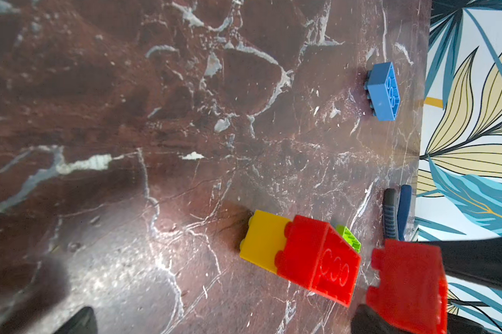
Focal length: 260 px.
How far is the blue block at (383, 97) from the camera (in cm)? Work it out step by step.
True size ≈ 6.9 cm
Edges: (376, 64), (388, 120)
Apparent size = √((388 − 376)² + (120 − 64)²) = 57 px
Depth = focal length × true size / apparent size = 260 × 6.9 / 57 = 31.5 cm
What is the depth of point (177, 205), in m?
0.14
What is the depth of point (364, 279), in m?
0.39
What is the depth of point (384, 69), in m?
0.30
